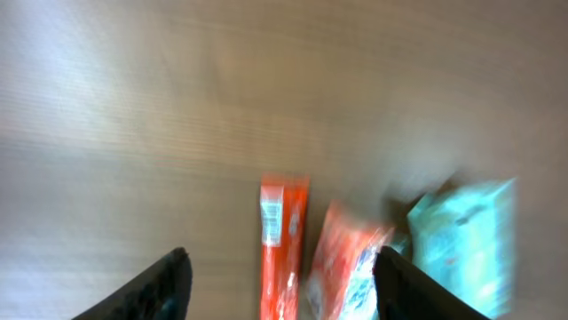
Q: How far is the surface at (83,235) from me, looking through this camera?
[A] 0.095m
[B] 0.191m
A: [B]
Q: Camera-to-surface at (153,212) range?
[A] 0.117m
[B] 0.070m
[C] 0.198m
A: [C]
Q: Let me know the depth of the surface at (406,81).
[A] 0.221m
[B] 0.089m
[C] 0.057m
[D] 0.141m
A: [A]
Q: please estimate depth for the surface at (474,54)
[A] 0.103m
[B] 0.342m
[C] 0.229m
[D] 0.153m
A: [C]
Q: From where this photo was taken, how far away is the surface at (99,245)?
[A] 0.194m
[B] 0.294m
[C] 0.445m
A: [A]
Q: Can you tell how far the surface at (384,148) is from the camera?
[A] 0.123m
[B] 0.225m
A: [B]
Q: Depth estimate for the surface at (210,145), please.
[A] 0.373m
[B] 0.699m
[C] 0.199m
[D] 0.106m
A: [C]
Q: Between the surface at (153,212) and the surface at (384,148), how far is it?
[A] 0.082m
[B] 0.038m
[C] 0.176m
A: [C]
